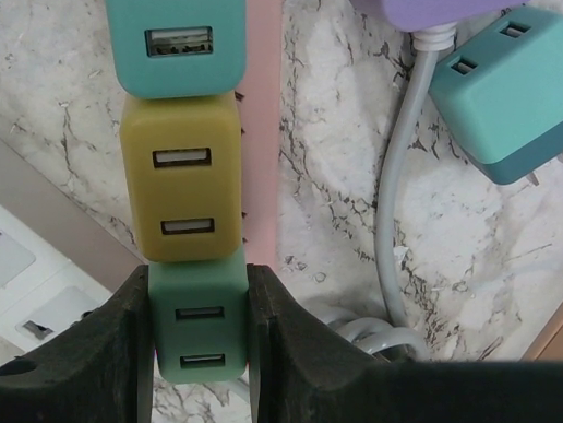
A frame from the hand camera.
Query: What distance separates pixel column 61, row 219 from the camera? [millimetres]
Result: 168 millimetres
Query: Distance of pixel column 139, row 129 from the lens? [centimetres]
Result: 9.4 centimetres
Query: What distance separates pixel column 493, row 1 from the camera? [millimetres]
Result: 137 millimetres
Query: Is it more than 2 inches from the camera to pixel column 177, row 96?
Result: Yep
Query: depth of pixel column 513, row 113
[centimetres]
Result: 16.3 centimetres
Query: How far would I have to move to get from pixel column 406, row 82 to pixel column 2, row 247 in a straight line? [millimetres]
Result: 155 millimetres
